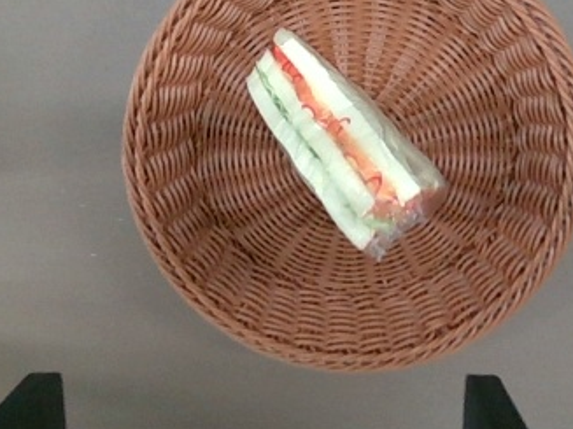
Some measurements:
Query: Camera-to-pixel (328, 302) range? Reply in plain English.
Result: Somewhere near 49.8 centimeters.
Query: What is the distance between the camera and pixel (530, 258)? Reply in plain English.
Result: It's roughly 43.8 centimeters from the lens.
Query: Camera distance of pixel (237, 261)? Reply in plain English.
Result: It's about 49.2 centimeters away.
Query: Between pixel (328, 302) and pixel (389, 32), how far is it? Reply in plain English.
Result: 19.6 centimeters or so.
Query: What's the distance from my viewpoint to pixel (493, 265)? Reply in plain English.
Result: 46.0 centimeters, roughly.
